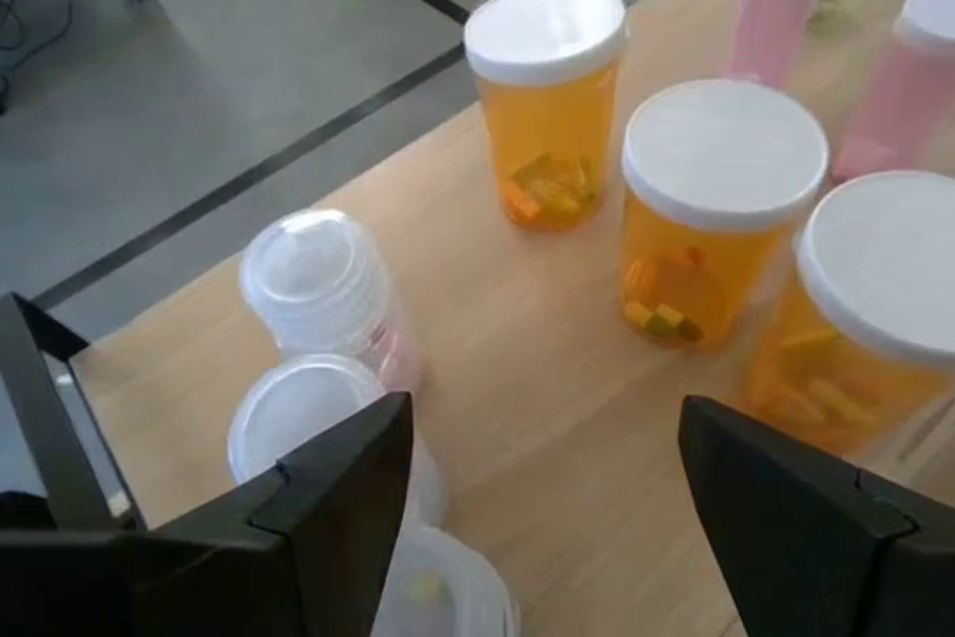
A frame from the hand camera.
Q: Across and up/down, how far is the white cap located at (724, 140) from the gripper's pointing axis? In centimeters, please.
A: Move 4.0 cm right and 5.0 cm up.
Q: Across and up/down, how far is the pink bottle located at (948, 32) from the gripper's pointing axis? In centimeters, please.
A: Move 11.0 cm right and 7.7 cm up.
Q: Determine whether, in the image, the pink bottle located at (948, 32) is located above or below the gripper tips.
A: The pink bottle located at (948, 32) appears above the gripper tips in the image.
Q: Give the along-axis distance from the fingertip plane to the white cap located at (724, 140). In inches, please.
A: 1.6 in from the fingertips.
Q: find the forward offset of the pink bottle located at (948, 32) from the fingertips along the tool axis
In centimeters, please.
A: 7.5 cm or so.
